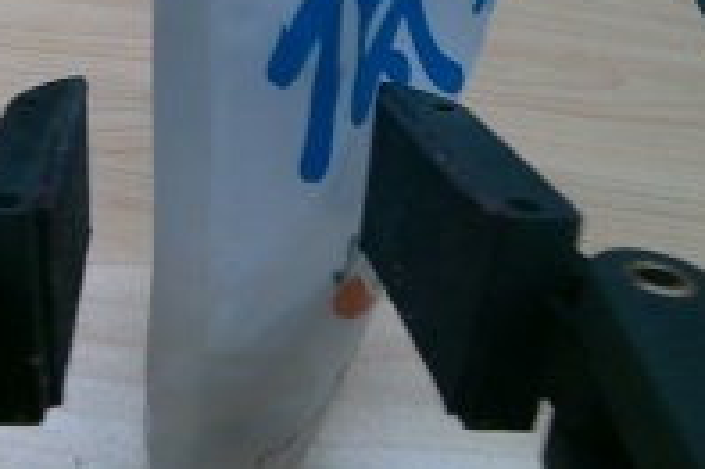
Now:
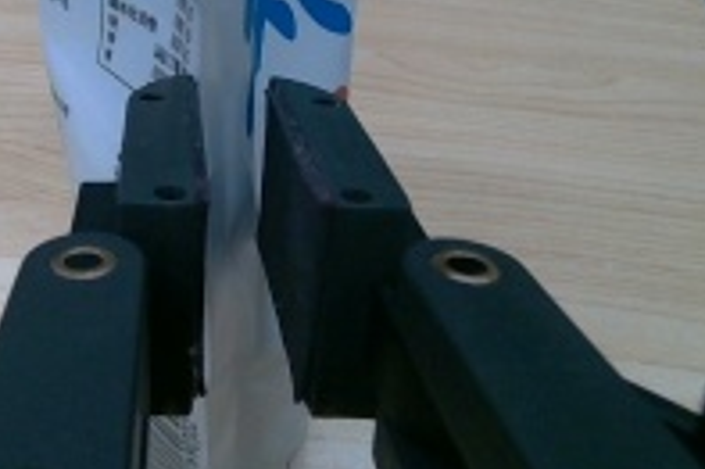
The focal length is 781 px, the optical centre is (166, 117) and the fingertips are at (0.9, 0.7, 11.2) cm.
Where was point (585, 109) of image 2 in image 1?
[598, 110]
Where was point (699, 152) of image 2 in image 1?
out of view
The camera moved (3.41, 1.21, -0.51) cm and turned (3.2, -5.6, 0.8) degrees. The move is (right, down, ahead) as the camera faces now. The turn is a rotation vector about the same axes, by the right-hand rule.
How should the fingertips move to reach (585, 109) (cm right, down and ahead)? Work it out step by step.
Same point in image 1: (598, 110)
Lens distortion: small
With the camera's turn undone = (598, 110) rotated by (-3.2, 5.6, -0.8) degrees = (704, 148)
Disparity in x = 704 − 585 = 119 px
Pixels from centre = 704 − 166 = 538 px
Depth = (focal length × move right − pixels from centre × move ahead) / disparity = (781 × 3.41 − 538 × (-0.51)) / 119 = (2663.21 − (-274.38)) / 119 = 2937.59 / 119 = 24.7 cm
Right of the camera = (x − centre x) × depth / focal length = (585 − 166) × 24.7 / 781 = 13.3 cm
Down from the camera = (y − centre y) × depth / focal length = (109 − 117) × 24.7 / 781 = -0.3 cm
From the fingertips = (right, down, depth) − fingertips = (13.3, -0.3, 24.7) − (0.9, 0.7, 11.2) = (12.4, -1.0, 13.5) cm
Between the fingers? no
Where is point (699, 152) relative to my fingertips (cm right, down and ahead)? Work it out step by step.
Same point in image 1: out of view, so can't triangulate
Depth ≈ 22.6 cm
Right of the camera ≈ 15.6 cm
Down from the camera ≈ 1.0 cm
From the fingertips = (right, down, depth) − fingertips = (15.6, 1.0, 22.6) − (0.9, 0.7, 11.2) = (14.7, 0.3, 11.4) cm
Between the fingers? no
